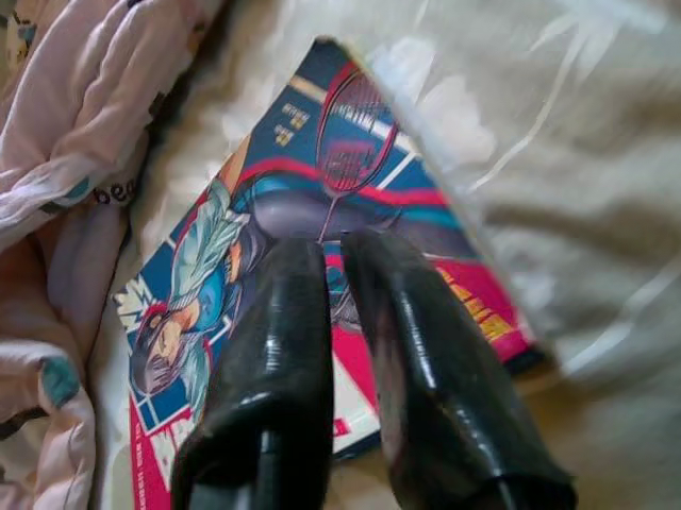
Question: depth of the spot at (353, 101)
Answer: About 167 millimeters.

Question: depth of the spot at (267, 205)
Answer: About 189 millimeters.

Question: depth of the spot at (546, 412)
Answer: About 102 millimeters.

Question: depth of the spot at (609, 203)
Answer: About 101 millimeters.

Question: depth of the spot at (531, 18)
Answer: About 132 millimeters.

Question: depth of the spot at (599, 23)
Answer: About 116 millimeters.

